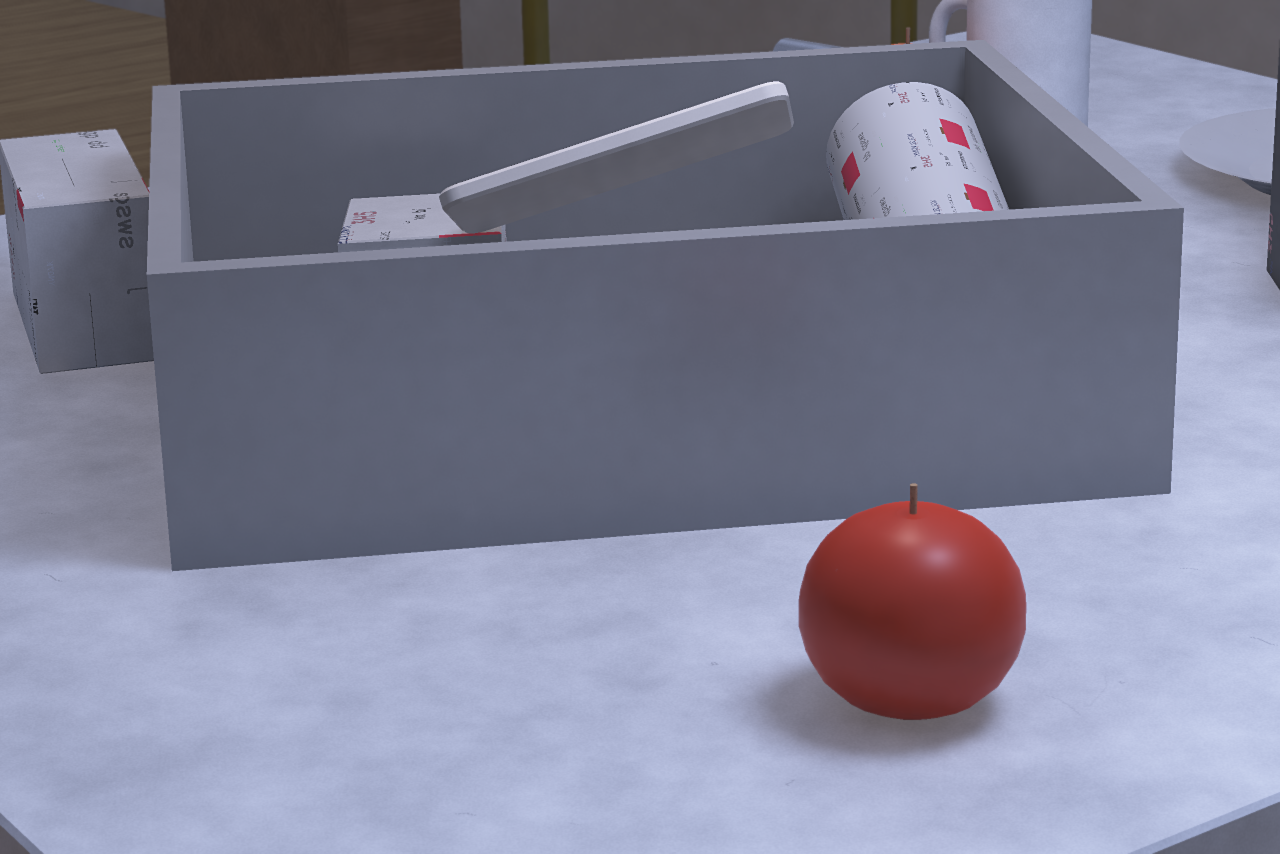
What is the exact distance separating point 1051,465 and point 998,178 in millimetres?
233

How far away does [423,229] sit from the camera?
1.252m

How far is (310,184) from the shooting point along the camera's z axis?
1365mm

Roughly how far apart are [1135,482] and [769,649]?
207 mm

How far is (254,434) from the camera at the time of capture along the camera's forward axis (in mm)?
1100

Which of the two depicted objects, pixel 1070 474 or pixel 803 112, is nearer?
pixel 1070 474

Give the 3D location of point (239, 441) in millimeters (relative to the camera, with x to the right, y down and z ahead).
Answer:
(-153, 6, 1100)

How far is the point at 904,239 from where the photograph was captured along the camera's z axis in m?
1.112

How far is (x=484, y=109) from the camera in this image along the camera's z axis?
1.365m

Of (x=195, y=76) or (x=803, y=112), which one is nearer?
(x=803, y=112)

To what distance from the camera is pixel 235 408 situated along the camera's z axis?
109.5 cm

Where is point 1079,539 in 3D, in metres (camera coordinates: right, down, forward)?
(0.171, 0.044, 1.124)

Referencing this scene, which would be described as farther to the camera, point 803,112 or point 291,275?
point 803,112

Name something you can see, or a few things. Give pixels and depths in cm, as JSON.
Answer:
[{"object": "box", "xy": [78, 249], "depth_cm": 131.9}]

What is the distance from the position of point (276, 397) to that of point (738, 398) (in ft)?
0.587

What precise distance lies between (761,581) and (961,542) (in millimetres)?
153

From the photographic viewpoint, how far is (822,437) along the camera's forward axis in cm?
113.5

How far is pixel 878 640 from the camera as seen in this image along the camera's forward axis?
94.3cm
